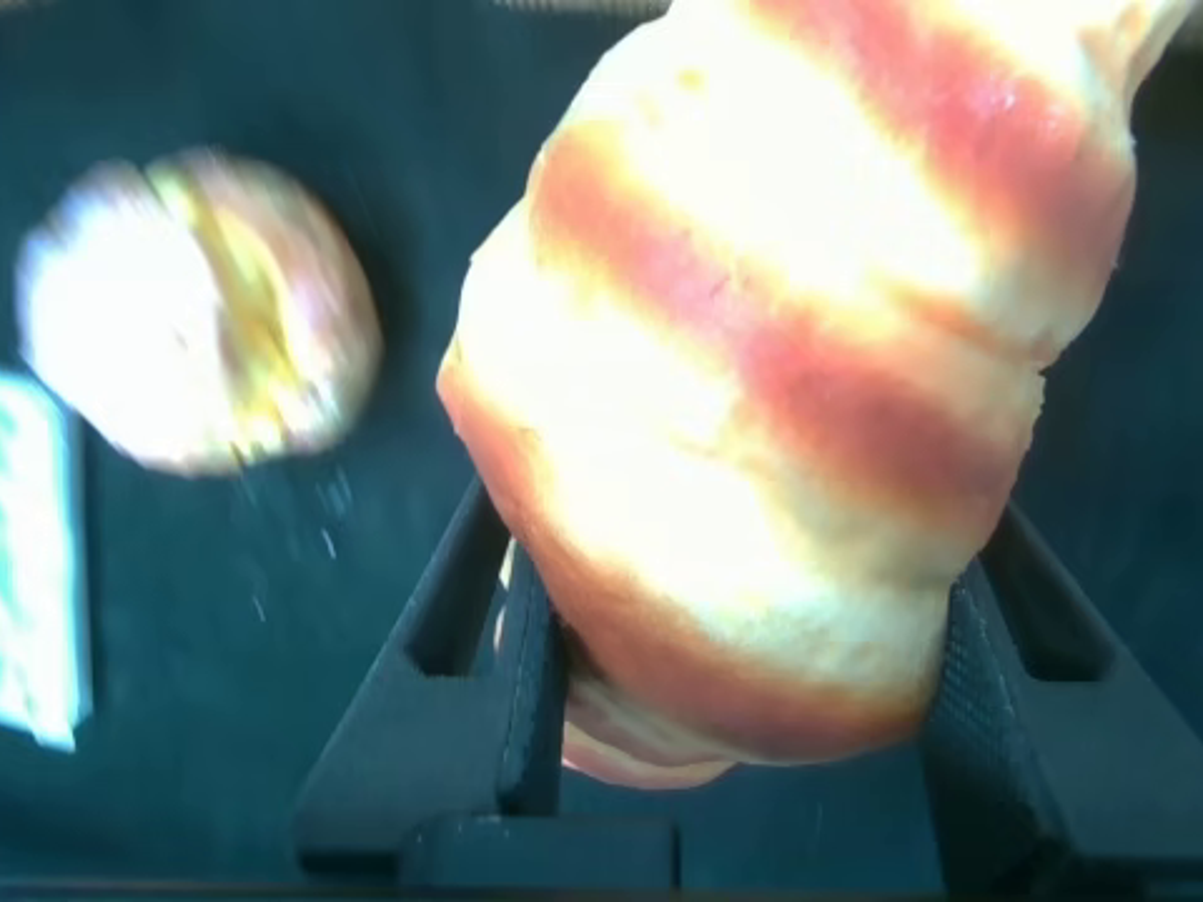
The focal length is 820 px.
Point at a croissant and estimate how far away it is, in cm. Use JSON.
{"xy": [795, 377], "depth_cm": 6.9}
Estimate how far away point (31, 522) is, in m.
0.255
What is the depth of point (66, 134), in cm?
22.1
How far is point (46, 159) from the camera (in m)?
0.225
